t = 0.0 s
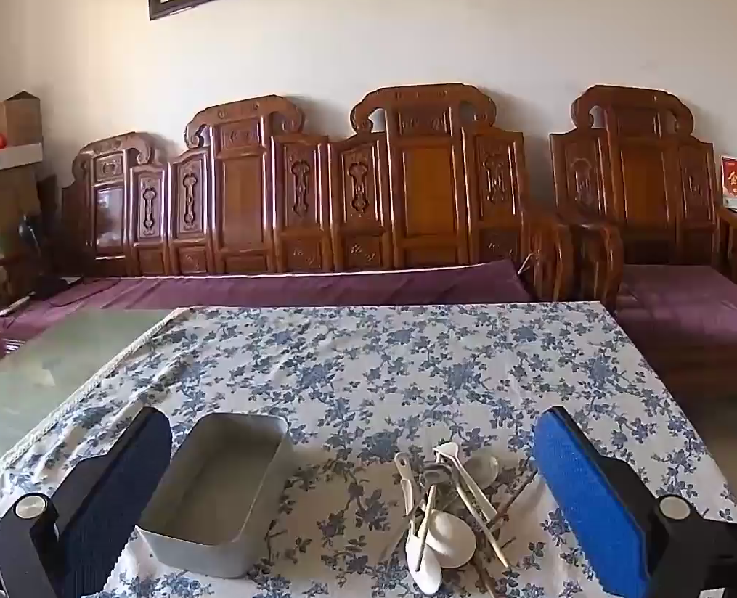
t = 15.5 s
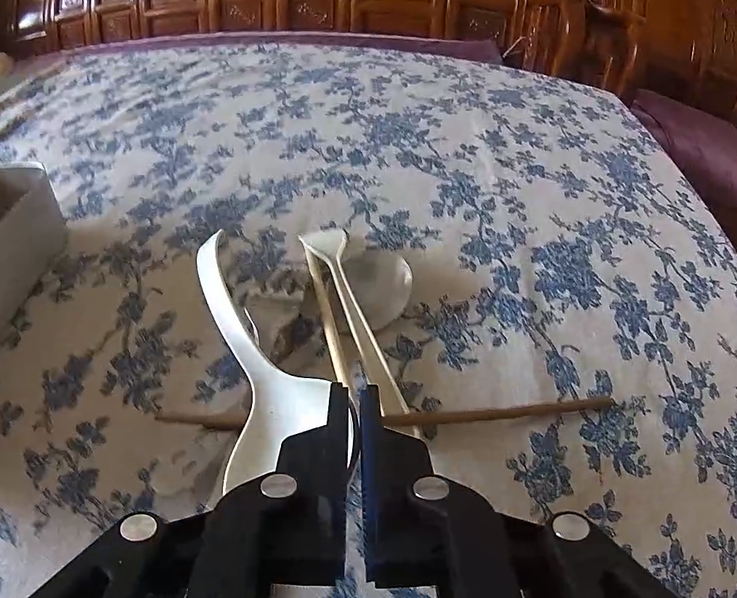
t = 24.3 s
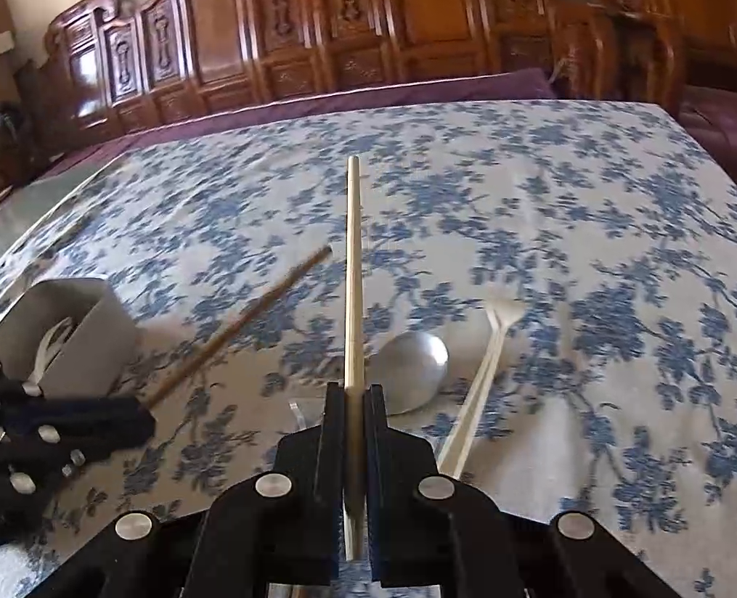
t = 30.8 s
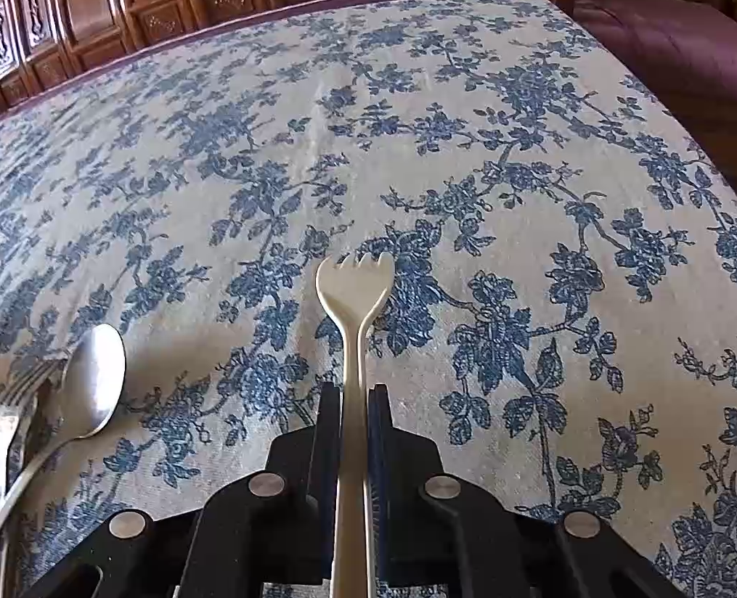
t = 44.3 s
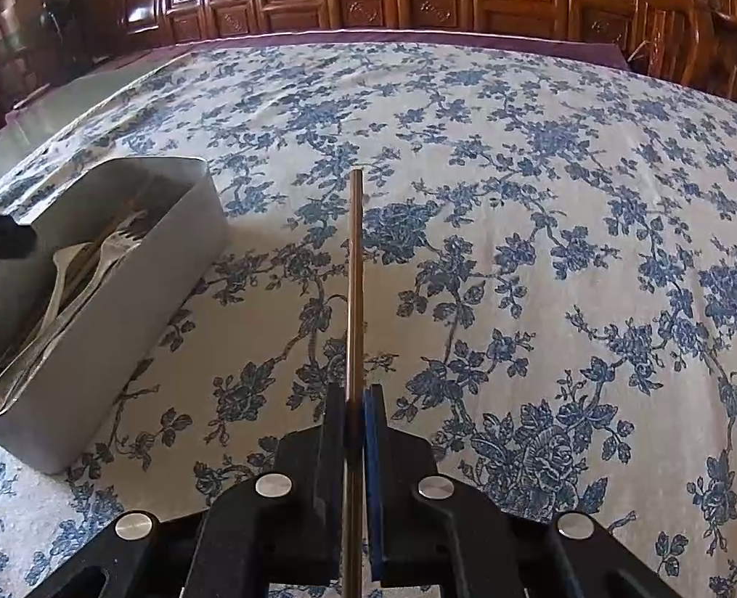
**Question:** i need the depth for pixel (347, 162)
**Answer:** Judging by eye, pixel (347, 162) is 1.1 ft from the camera.

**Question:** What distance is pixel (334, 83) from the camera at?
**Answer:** In camera coordinates, pixel (334, 83) has a depth of 1.6 ft.

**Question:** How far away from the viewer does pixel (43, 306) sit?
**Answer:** From where the picture was taken, pixel (43, 306) is about 0.8 ft away.

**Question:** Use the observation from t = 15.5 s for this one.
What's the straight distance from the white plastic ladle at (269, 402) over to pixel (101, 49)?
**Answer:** The Euclidean distance from the white plastic ladle at (269, 402) to pixel (101, 49) measures 4.8 ft.

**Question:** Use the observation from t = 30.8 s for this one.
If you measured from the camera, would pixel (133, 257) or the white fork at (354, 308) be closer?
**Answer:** Comparing pixel (133, 257) and the white fork at (354, 308), the smaller distance from the camera belongs to the white fork at (354, 308).

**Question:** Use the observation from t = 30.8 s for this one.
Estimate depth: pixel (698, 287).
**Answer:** The depth of pixel (698, 287) is 0.5 ft.

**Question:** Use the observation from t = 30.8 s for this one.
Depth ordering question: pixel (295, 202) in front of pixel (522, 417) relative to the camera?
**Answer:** nope

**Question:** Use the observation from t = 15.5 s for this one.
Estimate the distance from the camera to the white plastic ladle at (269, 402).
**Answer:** From the lens, the white plastic ladle at (269, 402) is about 0.5 ft away.

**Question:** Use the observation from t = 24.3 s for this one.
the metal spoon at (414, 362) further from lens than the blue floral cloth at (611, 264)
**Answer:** nope

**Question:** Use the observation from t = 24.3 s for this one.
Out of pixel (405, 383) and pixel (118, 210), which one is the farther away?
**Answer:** Seen from the camera, of pixel (405, 383) and pixel (118, 210) the further one is pixel (118, 210).

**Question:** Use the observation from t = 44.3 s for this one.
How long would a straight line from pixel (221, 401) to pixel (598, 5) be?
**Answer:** Between pixel (221, 401) and pixel (598, 5), the distance is 4.2 ft.

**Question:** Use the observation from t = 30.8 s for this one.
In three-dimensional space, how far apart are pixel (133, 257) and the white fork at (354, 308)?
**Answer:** distance from pixel (133, 257) to the white fork at (354, 308) is roughly 0.5 ft

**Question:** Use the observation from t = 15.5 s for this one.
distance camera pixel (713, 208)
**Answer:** Pixel (713, 208) sits 2.2 ft from the camera.

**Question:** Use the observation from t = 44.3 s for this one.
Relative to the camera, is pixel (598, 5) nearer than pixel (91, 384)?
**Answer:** nope

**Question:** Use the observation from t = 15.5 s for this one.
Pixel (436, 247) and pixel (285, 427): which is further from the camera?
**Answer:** Seen from the camera, of pixel (436, 247) and pixel (285, 427) the further one is pixel (436, 247).

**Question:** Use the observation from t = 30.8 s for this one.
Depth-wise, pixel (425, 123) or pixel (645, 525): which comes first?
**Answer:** Of pixel (425, 123) and pixel (645, 525), the camera is closer to pixel (645, 525).

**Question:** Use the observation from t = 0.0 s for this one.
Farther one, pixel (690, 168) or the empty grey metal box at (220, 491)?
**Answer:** Comparing the empty grey metal box at (220, 491) and pixel (690, 168), the more distant object is pixel (690, 168).

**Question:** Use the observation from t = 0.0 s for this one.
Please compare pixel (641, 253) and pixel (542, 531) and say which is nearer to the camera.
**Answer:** Between pixel (641, 253) and pixel (542, 531), the one closer to the camera is pixel (542, 531).

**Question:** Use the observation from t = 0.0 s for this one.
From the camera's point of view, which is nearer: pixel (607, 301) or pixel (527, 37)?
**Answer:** Comparing how far pixel (607, 301) and pixel (527, 37) are from the camera, the nearer is pixel (607, 301).

